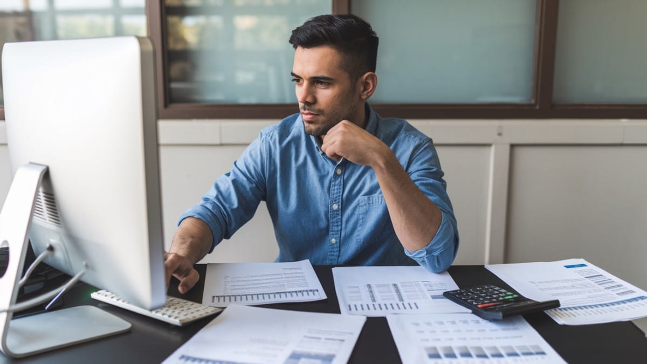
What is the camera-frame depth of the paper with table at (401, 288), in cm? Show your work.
Opposite edges: (335, 289), (458, 288)
Actual size across the line of sight ≈ 26.0 cm
Apparent size = √((458 − 335)² + (289 − 288)²) = 123 px
Focal length ≈ 520 px
Depth = focal length × actual size / apparent size = 520 × 26.0 / 123 = 109.9 cm
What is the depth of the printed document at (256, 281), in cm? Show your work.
Opposite edges: (203, 288), (321, 284)
Actual size across the line of sight ≈ 25.6 cm
Apparent size = √((321 − 203)² + (288 − 284)²) = 118 px
Depth = focal length × actual size / apparent size = 520 × 25.6 / 118 = 112.8 cm
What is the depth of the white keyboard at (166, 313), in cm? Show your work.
Opposite edges: (93, 292), (204, 318)
Actual size across the line of sight ≈ 21.0 cm
Apparent size = √((204 − 93)² + (318 − 292)²) = 114 px
Depth = focal length × actual size / apparent size = 520 × 21.0 / 114 = 95.8 cm
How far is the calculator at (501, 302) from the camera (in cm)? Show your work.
Opposite edges: (443, 293), (559, 306)
Actual size across the line of sight ≈ 21.9 cm
Apparent size = √((559 − 443)² + (306 − 293)²) = 117 px
Depth = focal length × actual size / apparent size = 520 × 21.9 / 117 = 97.3 cm
